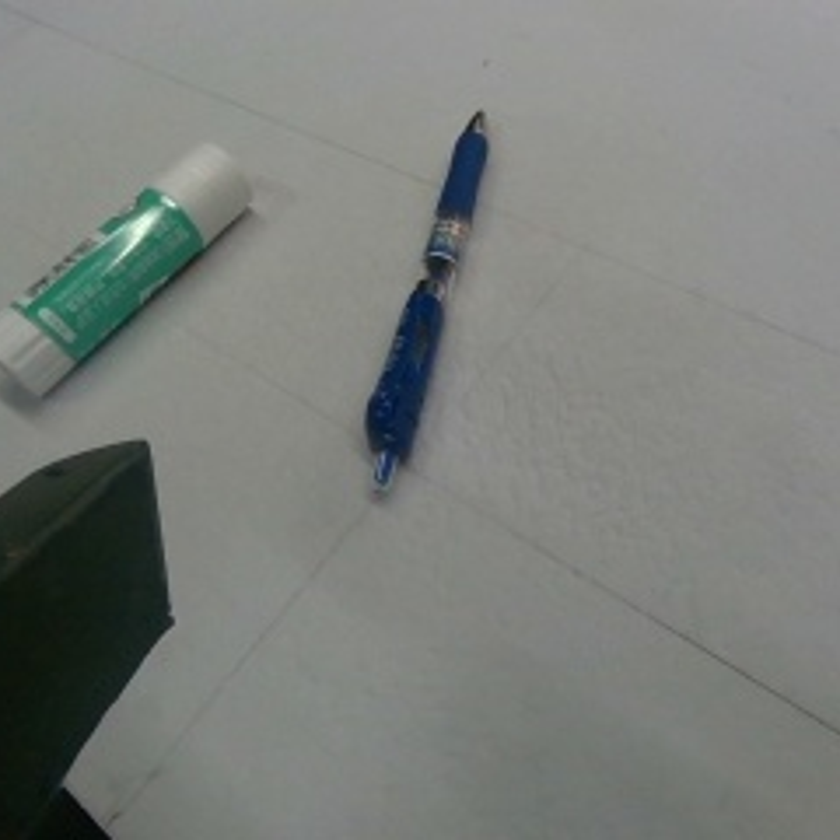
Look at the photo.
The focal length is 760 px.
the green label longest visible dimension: 56 millimeters
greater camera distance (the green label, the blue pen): the green label
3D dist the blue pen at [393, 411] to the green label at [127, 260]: 102 millimeters
